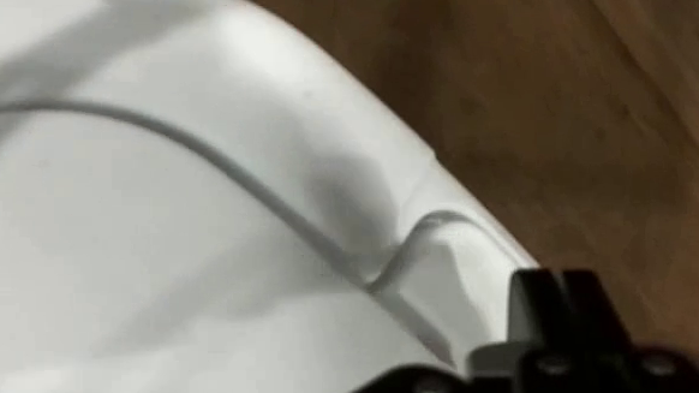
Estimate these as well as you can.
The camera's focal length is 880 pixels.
How far apart are the point at x=461, y=112 and the point at x=689, y=22 in real space, point to point? Reply in plain English.
approx 34.7 cm
Depth order question: does the point at x=420, y=321 come after the point at x=461, y=112 going away from the camera?
No.
please estimate depth for the point at x=72, y=173
Reply in plain English.
The depth is 19.0 cm.
